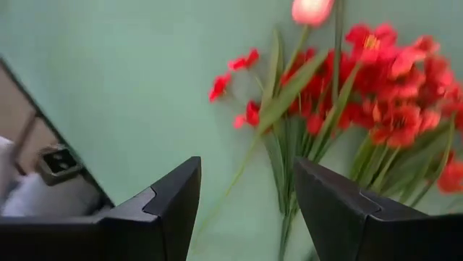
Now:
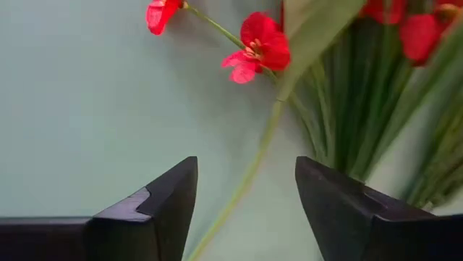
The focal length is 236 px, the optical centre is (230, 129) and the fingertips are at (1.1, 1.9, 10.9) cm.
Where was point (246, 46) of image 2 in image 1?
[244, 113]
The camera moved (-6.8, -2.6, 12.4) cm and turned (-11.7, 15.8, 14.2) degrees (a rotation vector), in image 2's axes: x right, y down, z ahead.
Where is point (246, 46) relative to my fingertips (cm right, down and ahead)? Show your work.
Match in image 1: (244, 113)
Lens distortion: small
With the camera's turn undone = (244, 113) rotated by (11.7, -15.8, -14.2) degrees = (167, 68)
Disparity in x = 167 − 246 = -79 px
Pixels from centre = 167 − 230 = -63 px
Depth = (focal length × move right − pixels from centre × move ahead) / disparity = (236 × (-6.8) − (-63) × 12.4) / (-79) = (-1604.8 − (-781.2)) / (-79) = -823.6 / (-79) = 10.4 cm
Right of the camera = (x − centre x) × depth / focal length = (246 − 230) × 10.4 / 236 = 0.7 cm
Down from the camera = (y − centre y) × depth / focal length = (46 − 129) × 10.4 / 236 = -3.7 cm
Offset = (right, down, depth) − fingertips = (0.7, -3.7, 10.4) − (1.1, 1.9, 10.9) = (-0.4, -5.6, -0.5) cm
Between the fingers? no
